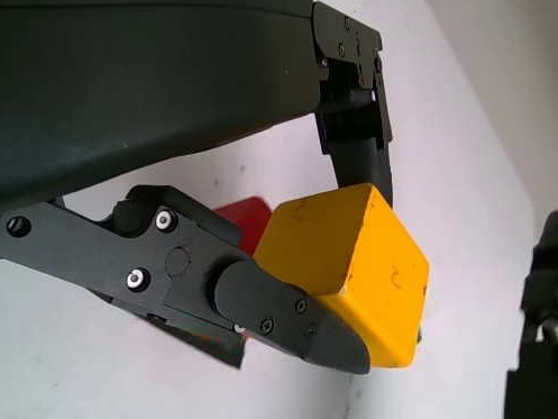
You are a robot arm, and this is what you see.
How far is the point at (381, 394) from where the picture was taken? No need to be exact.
33cm
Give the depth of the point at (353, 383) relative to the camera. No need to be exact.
31cm
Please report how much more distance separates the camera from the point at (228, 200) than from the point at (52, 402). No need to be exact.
8cm
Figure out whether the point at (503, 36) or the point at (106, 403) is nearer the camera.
the point at (106, 403)
